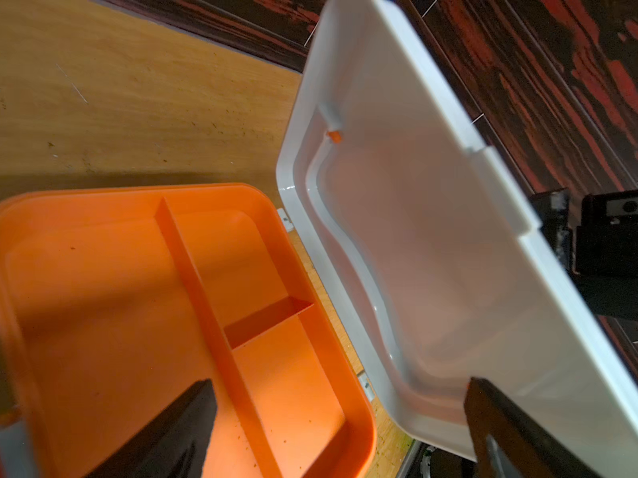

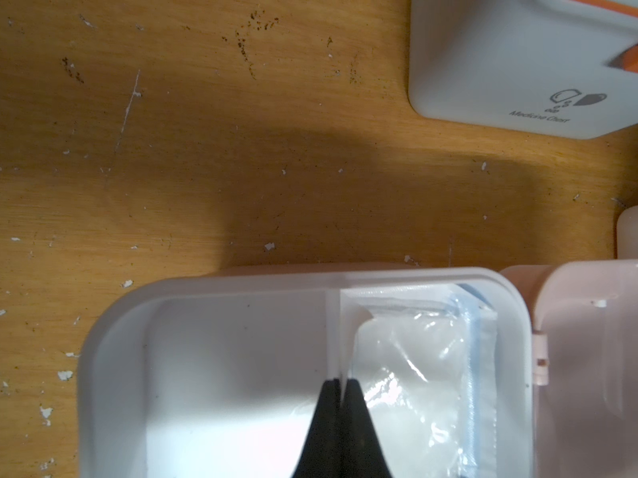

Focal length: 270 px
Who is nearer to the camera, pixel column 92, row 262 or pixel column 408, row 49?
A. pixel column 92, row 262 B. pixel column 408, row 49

A. pixel column 92, row 262

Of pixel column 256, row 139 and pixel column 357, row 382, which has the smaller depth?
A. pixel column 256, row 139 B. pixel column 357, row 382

B. pixel column 357, row 382

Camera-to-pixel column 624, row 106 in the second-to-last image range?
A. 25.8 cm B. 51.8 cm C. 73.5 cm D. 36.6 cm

D. 36.6 cm

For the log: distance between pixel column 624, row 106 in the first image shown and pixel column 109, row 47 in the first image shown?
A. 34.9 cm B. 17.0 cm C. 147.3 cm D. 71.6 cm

D. 71.6 cm

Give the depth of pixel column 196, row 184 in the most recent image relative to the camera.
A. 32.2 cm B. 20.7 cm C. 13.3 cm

B. 20.7 cm

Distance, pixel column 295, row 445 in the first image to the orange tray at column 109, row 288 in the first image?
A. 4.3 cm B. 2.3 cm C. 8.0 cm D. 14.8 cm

D. 14.8 cm

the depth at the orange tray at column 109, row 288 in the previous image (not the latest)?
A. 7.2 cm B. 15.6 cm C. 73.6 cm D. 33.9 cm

B. 15.6 cm

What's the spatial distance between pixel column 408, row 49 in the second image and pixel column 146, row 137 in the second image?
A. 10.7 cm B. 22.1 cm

B. 22.1 cm

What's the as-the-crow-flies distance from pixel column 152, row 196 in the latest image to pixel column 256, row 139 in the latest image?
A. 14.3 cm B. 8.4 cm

B. 8.4 cm

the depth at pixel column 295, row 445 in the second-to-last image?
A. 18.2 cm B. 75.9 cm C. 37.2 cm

A. 18.2 cm

